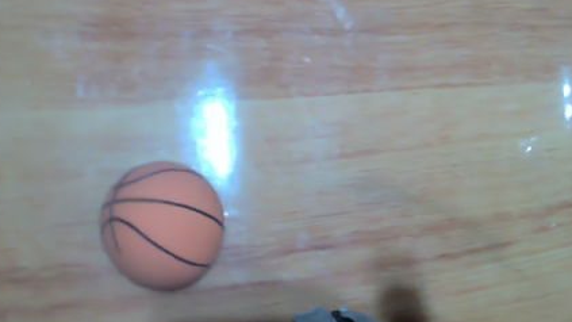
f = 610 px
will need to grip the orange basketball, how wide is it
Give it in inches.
2.2 inches.
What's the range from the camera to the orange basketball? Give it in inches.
10.8 inches.
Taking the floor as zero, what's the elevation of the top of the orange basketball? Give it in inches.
2.3 inches.
